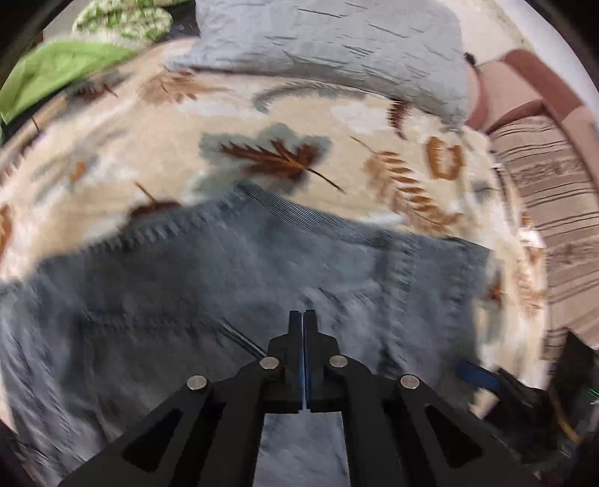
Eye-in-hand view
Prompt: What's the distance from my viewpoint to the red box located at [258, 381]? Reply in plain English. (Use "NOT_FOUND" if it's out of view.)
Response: NOT_FOUND

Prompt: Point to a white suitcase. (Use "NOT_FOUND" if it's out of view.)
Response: NOT_FOUND

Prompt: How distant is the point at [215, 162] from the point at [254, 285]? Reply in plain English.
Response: Just about 134mm.

